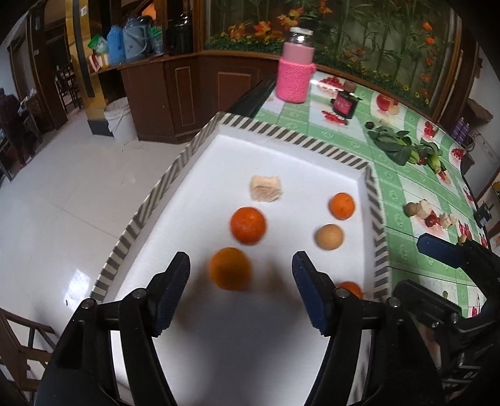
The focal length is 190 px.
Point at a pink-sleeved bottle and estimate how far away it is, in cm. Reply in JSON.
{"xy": [296, 68], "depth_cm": 32.2}
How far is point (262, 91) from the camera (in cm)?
41.6
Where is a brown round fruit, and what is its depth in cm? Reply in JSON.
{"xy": [230, 269], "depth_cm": 13.1}
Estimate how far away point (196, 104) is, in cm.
130.2
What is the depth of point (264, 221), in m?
0.17
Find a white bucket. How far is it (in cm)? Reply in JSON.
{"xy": [117, 111], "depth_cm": 126.7}
